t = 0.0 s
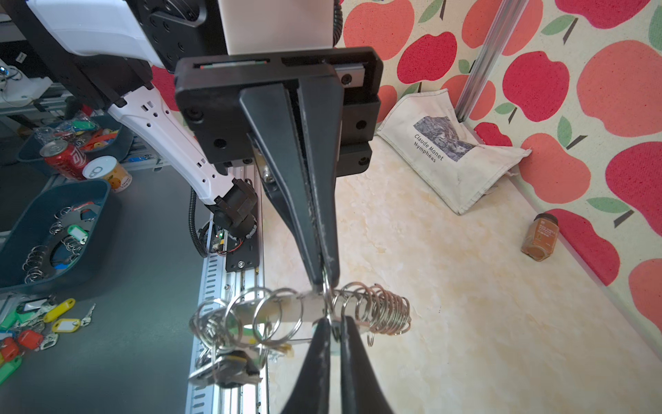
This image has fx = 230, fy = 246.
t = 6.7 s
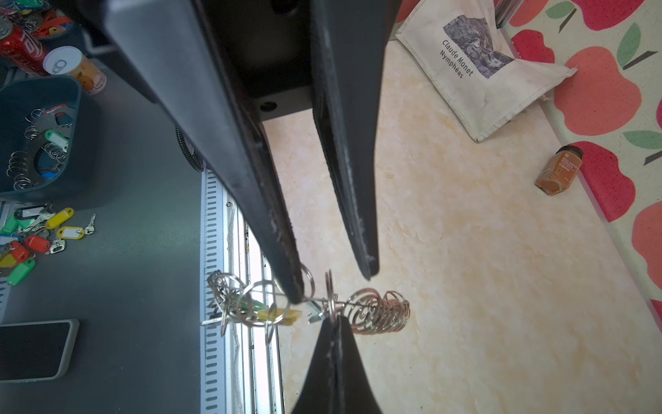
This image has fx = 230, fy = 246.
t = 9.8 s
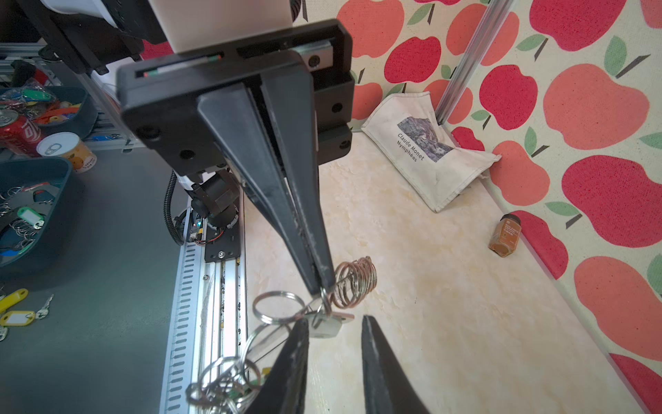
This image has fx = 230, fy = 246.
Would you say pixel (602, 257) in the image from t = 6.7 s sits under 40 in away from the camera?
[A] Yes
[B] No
A
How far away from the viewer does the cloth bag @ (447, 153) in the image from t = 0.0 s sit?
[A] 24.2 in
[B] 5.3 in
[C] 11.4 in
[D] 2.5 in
A
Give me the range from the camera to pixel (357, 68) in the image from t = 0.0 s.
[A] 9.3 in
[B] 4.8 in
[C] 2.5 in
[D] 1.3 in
B
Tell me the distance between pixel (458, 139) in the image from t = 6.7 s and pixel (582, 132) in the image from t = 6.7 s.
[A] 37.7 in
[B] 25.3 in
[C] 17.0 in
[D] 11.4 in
D
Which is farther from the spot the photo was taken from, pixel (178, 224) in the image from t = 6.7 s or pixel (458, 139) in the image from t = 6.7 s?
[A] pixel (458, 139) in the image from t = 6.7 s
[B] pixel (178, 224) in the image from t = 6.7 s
A
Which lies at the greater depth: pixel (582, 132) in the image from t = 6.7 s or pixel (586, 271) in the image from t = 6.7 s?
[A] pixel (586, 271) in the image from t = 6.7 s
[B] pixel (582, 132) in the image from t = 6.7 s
B
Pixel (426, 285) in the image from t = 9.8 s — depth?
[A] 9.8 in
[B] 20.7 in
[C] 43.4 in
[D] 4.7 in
B
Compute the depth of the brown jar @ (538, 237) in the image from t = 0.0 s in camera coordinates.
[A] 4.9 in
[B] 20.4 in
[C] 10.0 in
B
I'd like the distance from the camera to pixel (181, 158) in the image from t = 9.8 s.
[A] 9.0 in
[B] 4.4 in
B
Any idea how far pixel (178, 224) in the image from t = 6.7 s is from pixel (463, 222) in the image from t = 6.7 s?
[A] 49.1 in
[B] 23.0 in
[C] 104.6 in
B
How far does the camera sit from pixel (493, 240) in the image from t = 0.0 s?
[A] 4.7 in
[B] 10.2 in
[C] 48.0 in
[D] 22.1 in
D
